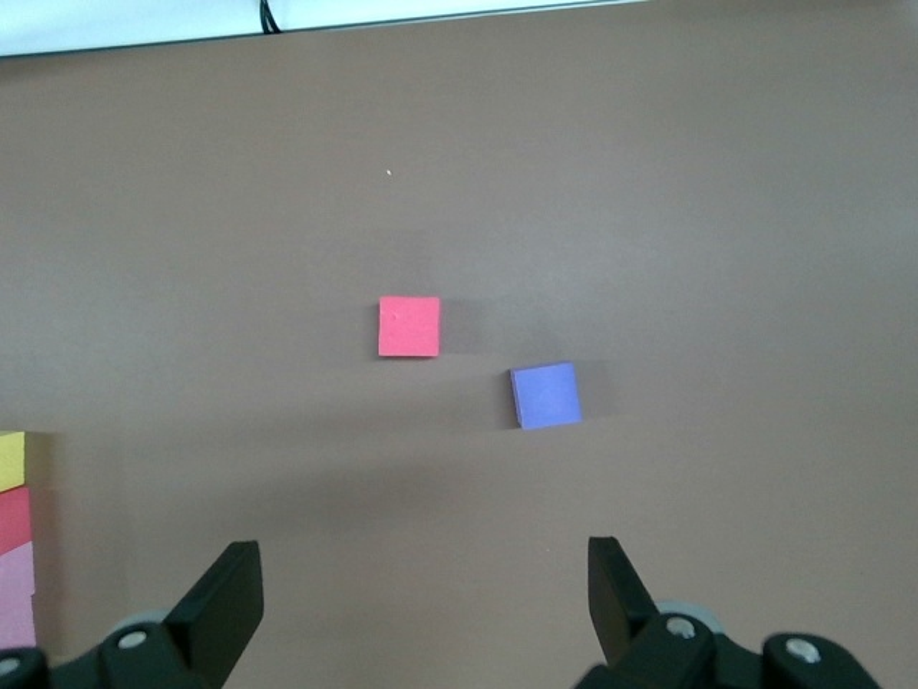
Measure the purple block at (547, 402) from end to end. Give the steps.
True size ≈ 6.2 cm
Endpoints: (541, 365), (551, 426)
Apparent size = √((551 - 541)² + (426 - 365)²) = 62 px
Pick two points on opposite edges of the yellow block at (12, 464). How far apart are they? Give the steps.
True size ≈ 5.8 cm
Endpoints: (12, 434), (12, 487)
Apparent size = 487 - 434 = 53 px
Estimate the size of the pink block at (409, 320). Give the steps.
True size ≈ 5.9 cm
Endpoints: (409, 297), (409, 356)
Apparent size = 356 - 297 = 59 px
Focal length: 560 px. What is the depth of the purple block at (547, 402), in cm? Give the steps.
Depth = focal length · true size / apparent size = 560 · 6.2 / 62 = 56.0 cm
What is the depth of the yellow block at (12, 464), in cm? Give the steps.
Depth = focal length · true size / apparent size = 560 · 5.8 / 53 = 61.3 cm
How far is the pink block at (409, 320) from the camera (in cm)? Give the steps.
Depth = focal length · true size / apparent size = 560 · 5.9 / 59 = 56.0 cm
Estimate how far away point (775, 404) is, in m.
0.61
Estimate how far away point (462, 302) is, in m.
0.61
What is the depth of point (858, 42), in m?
0.60
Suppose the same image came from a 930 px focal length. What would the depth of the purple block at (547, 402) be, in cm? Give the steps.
Depth = focal length · true size / apparent size = 930 · 6.2 / 62 = 93.0 cm
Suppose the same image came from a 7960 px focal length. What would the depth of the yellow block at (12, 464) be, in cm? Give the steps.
Depth = focal length · true size / apparent size = 7960 · 5.8 / 53 = 871.1 cm
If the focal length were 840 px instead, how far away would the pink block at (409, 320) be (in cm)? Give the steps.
Depth = focal length · true size / apparent size = 840 · 5.9 / 59 = 84.0 cm
